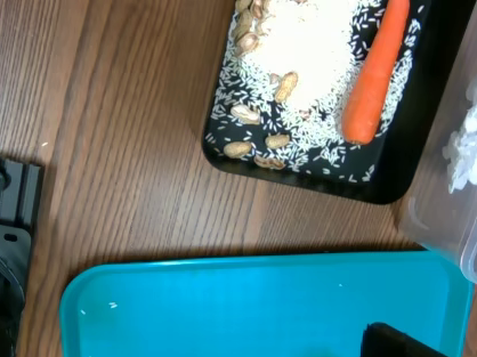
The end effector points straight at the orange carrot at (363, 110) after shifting 15 cm to the right and 1 cm up.
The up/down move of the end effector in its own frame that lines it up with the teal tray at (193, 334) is 21 cm down.
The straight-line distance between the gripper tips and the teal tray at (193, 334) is 30 cm.
